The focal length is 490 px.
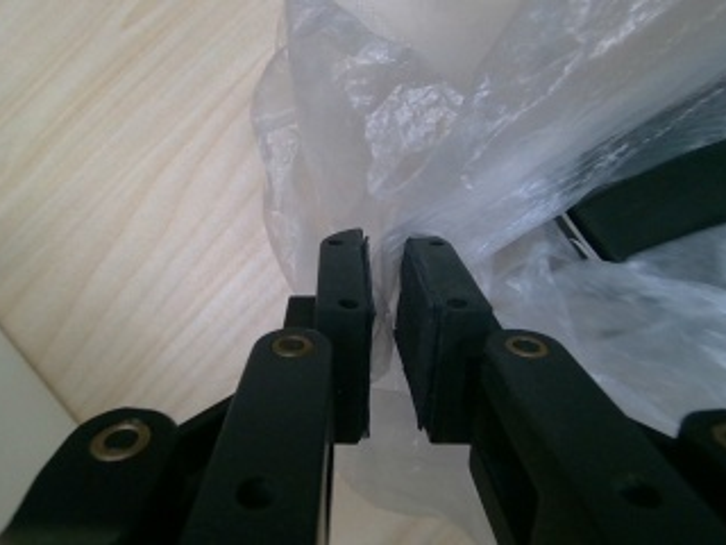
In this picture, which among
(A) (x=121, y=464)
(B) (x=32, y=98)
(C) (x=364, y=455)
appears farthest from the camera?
(B) (x=32, y=98)

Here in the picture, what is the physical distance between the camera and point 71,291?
0.172 meters

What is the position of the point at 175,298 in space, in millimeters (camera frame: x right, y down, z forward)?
(-64, 9, 166)

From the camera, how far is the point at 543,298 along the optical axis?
13.2 centimetres

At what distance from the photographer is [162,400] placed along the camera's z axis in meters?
0.160

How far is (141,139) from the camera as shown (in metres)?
0.179

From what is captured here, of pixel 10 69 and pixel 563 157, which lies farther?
pixel 10 69

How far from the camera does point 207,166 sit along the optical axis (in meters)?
0.174

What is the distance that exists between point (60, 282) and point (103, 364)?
0.035 metres

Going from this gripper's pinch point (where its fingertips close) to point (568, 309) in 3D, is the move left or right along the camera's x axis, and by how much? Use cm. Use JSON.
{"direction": "right", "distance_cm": 4.7}

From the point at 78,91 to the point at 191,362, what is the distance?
0.117 metres

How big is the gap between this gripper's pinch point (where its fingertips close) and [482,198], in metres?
0.031

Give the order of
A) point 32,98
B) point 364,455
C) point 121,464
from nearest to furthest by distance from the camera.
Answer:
point 121,464
point 364,455
point 32,98

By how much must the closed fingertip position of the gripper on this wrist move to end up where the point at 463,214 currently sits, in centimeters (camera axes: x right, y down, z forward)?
(1.8, -1.6, 0.7)

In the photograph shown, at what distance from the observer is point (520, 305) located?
0.431 ft

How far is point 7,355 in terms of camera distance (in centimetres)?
16.0

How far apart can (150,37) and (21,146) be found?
0.216 ft

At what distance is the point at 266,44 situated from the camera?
0.590 feet

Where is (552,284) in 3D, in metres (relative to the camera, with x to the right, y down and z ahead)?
(0.050, 0.003, 0.133)

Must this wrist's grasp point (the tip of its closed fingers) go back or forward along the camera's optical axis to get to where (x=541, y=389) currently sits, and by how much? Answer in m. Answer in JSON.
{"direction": "back", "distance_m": 0.048}

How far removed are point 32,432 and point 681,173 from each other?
0.195 metres

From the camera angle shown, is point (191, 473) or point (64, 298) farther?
point (64, 298)

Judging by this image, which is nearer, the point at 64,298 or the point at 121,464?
the point at 121,464

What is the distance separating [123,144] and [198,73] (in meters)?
0.038

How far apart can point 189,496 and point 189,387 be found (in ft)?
0.339

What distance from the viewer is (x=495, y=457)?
0.230ft

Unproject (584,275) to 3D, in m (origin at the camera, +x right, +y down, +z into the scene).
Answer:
(0.059, 0.001, 0.133)
